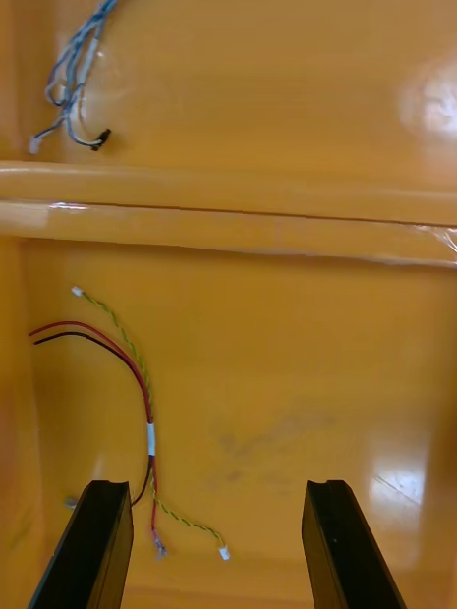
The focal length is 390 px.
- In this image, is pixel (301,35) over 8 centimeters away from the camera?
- yes
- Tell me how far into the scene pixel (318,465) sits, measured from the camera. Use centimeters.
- approx. 26.1 centimeters
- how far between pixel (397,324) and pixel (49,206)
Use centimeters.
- approx. 20.0 centimeters
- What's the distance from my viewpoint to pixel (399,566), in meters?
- approx. 0.280 meters
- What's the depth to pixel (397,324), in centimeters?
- approx. 23.6 centimeters
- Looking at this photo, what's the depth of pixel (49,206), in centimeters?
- approx. 16.1 centimeters
